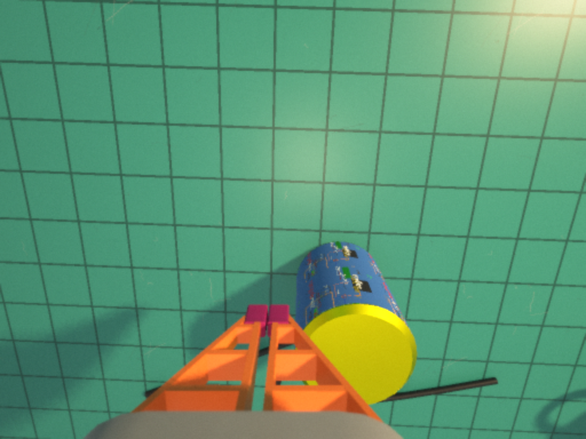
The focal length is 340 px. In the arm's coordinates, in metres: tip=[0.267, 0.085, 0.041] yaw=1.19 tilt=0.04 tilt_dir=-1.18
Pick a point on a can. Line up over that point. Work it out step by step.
Can: pixel (355, 319)
Going straight down, the gripper lands at: (282, 226)
Error right in the picture: about 0.047 m
Error up in the picture: about -0.019 m
Picture right, in the arm's axes = (cos(yaw), sin(yaw)) = (cos(1.19), sin(1.19)) = (0.372, 0.928)
Picture up, in the arm's axes = (-sin(yaw), cos(yaw)) = (-0.928, 0.372)
Move = error right * picture right + error up * picture up = 0.047 * (0.372, 0.928) + (-0.019) * (-0.928, 0.372) = (0.035, 0.037) m
Goal = tip + move = (0.267, 0.085) + (0.035, 0.037) = (0.302, 0.122) m
Length of the move = sqrt(0.035^2 + 0.037^2) = 0.051 m
Lined up before moving (within 0.02 m)? 0.051 >= 0.02, so no
